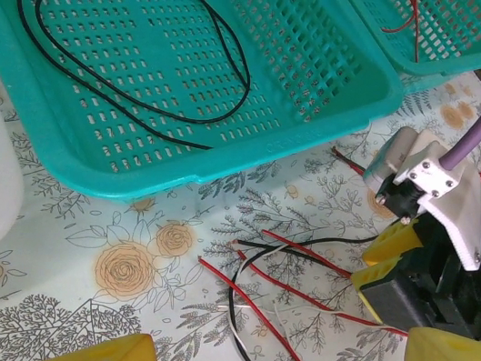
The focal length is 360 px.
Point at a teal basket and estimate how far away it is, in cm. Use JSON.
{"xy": [254, 150], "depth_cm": 20.3}
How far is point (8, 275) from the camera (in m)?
0.222
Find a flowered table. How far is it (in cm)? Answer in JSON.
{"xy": [72, 274], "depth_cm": 23.7}
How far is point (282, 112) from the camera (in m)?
0.361
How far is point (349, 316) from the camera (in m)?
0.308
